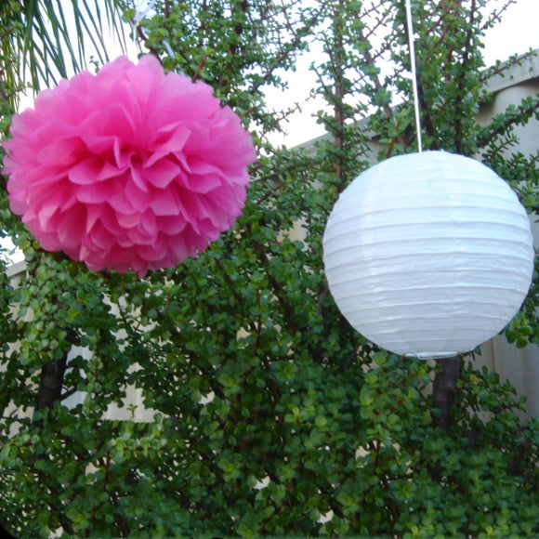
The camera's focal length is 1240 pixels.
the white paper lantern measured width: 0.31 m
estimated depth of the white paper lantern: 1.83 m
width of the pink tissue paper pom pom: 0.33 m
